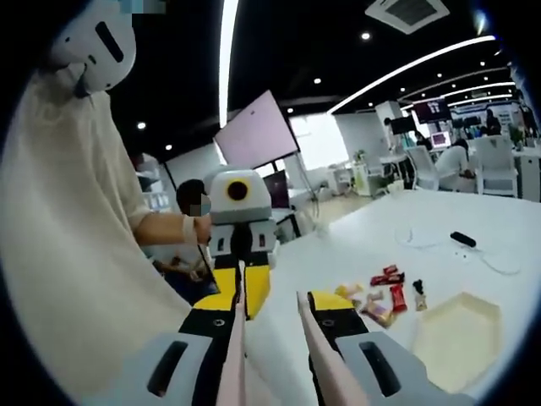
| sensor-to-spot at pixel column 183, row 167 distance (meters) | 4.32 |
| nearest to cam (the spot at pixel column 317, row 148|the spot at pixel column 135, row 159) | spot at pixel column 135, row 159 |
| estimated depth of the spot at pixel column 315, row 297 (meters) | 0.09 |
